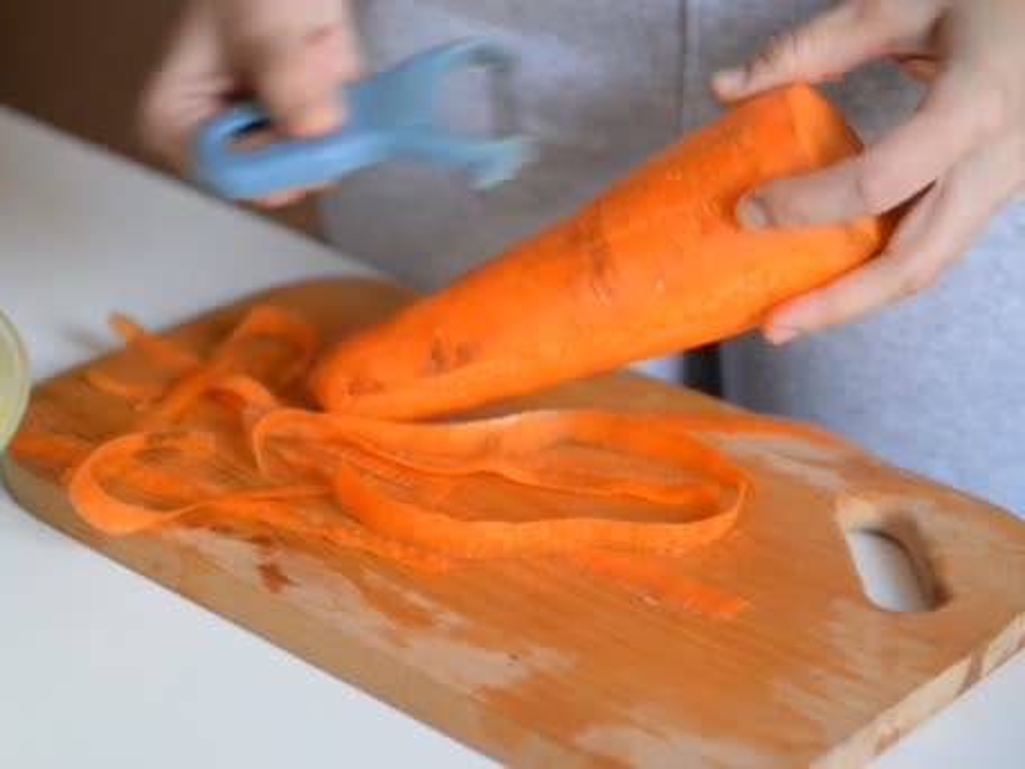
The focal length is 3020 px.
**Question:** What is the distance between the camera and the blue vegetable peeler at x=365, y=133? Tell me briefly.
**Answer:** The blue vegetable peeler at x=365, y=133 has a depth from the camera of 1.160 m.

